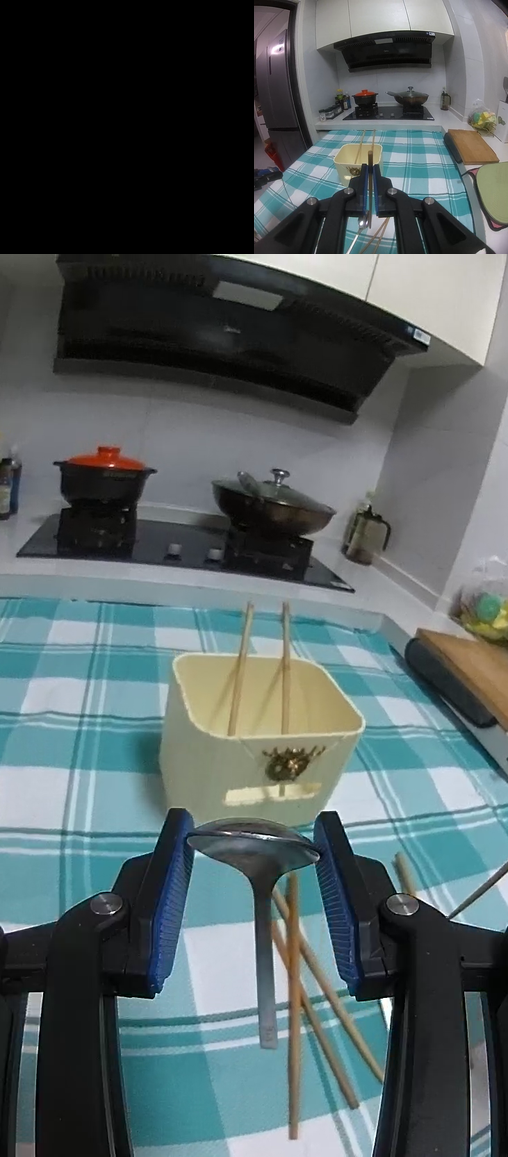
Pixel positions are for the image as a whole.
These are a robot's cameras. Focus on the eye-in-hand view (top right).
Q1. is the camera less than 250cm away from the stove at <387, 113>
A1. Yes

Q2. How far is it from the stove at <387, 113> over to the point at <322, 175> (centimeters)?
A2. The distance is about 74.1cm.

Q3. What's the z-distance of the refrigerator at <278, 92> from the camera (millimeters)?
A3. Somewhere near 838mm.

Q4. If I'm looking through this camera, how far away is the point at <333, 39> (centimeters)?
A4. About 81.6cm from the camera.

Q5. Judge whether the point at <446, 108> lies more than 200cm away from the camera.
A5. No

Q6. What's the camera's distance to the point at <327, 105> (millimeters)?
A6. Close to 1134mm.

